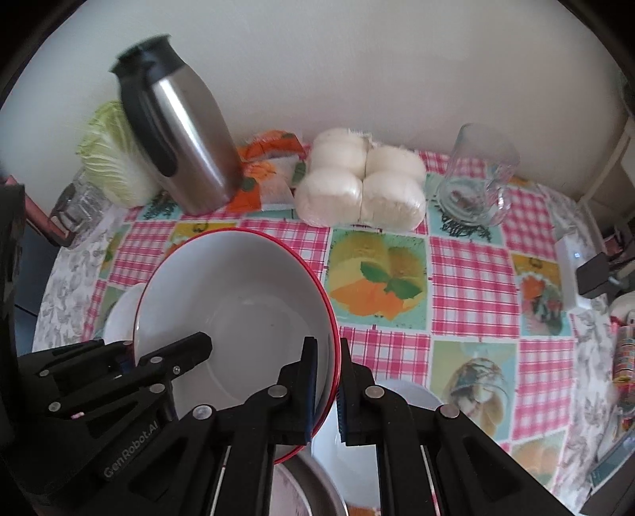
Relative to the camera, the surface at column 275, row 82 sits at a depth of 29.4 cm.
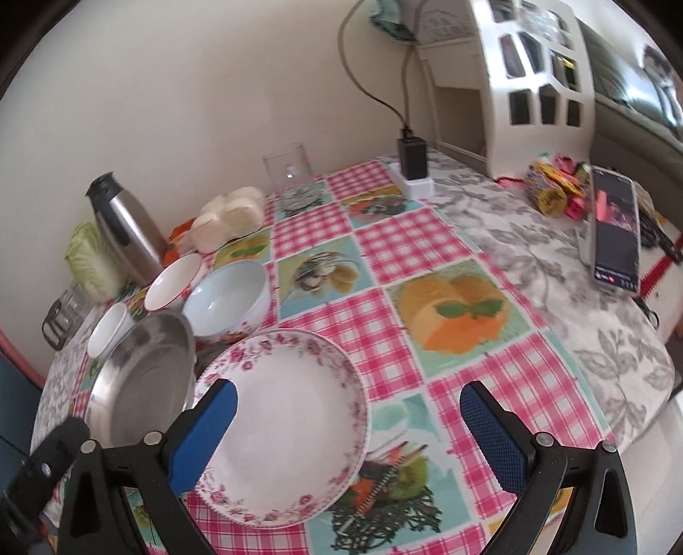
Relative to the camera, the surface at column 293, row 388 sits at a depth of 22.5 cm.
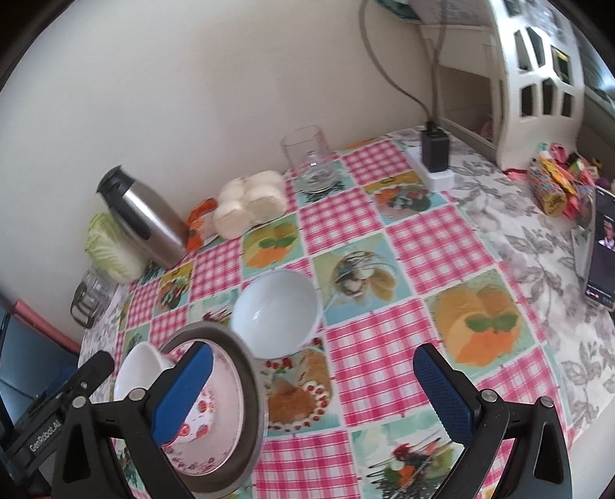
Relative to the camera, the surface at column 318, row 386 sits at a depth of 24.2 cm.
